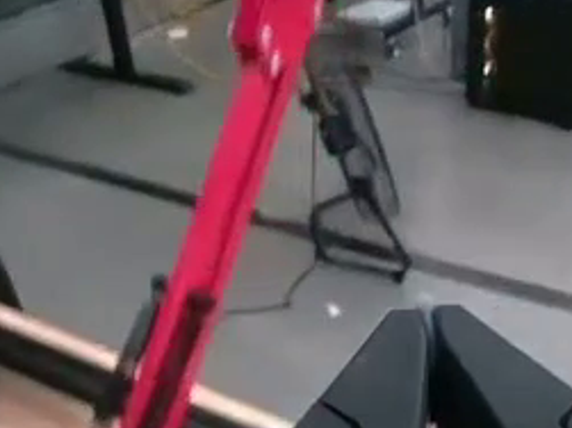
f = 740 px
- Relative to the camera, is the point at <210, 369> nearer than the point at <390, 265>?
- yes
- Which is closer to the camera if you compare the point at <1, 35> and the point at <295, 5>?
- the point at <295, 5>
- Is the point at <534, 19> less than 10 feet out from the lens?
- yes
